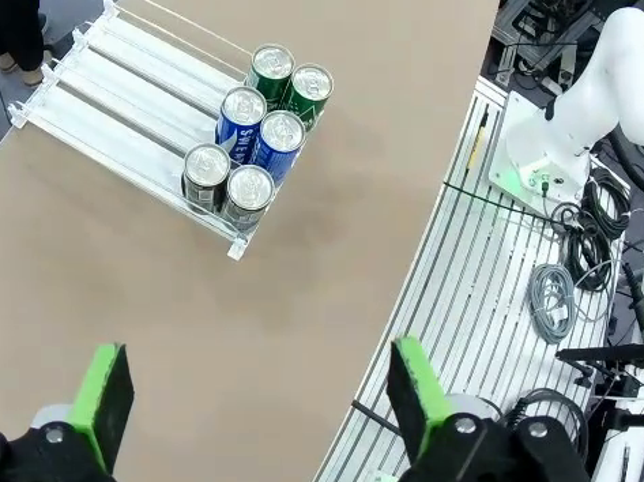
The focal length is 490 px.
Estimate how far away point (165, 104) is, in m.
0.684
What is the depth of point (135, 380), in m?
0.567
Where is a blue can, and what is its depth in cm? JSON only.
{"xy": [245, 105], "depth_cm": 55.0}
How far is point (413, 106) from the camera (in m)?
0.761
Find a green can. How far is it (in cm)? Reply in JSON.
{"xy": [311, 87], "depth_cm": 57.3}
